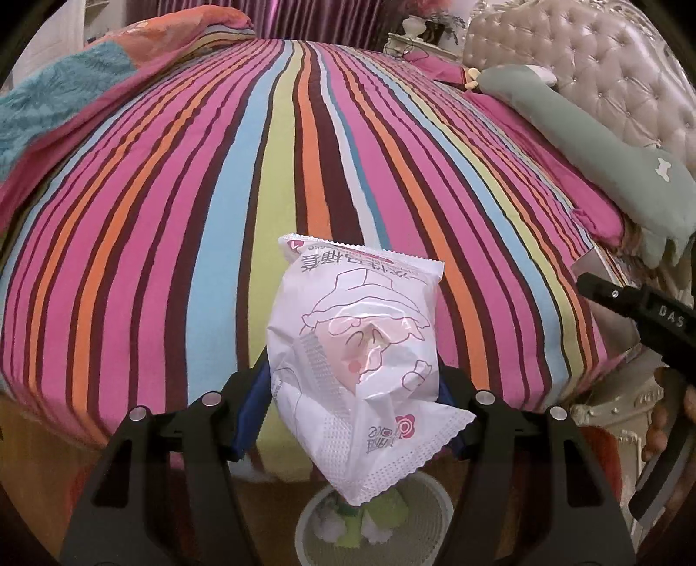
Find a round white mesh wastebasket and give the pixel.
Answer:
(431, 523)

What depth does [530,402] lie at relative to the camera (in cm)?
16.5

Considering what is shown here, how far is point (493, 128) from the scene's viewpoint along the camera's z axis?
0.525 meters

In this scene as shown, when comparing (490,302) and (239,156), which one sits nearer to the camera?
(490,302)

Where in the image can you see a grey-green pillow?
[587, 139]

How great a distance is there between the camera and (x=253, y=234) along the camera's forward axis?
17.6 cm

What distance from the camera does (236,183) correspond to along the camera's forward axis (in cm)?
20.1

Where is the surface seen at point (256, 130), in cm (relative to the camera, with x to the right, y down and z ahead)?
(-10.6, -17.6, 26.0)

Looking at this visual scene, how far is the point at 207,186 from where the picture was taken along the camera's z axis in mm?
194

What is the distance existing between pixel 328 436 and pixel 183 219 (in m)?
0.180

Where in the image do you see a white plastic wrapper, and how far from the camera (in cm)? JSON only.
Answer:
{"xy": [355, 348], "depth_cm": 7.8}

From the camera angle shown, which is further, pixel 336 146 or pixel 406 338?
pixel 336 146

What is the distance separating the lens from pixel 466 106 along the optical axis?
594 mm

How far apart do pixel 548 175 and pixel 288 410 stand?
0.664 meters

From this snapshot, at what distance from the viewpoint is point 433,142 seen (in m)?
0.334

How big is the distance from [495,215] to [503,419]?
264 mm

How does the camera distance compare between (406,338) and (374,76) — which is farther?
(374,76)

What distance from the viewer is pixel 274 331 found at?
9.2 cm

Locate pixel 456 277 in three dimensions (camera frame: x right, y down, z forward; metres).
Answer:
(0.083, -0.004, 0.194)

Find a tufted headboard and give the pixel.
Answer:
(609, 79)

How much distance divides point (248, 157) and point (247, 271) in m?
0.135
